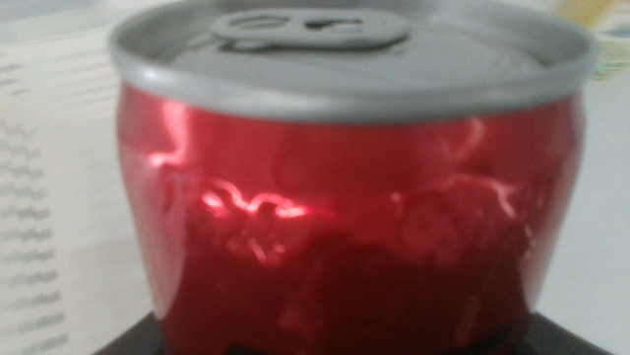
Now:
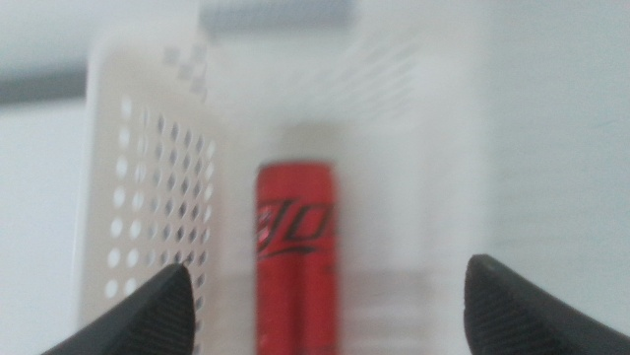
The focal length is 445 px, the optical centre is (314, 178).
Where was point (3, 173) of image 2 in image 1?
out of view
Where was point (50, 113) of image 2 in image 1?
out of view
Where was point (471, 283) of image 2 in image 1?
on the gripper
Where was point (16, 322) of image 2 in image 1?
out of view
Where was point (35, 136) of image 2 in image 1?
out of view
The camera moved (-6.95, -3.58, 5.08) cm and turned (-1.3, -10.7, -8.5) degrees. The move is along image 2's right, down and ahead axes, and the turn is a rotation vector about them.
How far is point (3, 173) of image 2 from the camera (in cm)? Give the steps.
In image 1: out of view, so can't triangulate
Estimated depth ≈ 37.6 cm
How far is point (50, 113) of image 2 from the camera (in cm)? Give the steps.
In image 1: out of view, so can't triangulate
Estimated depth ≈ 37.4 cm
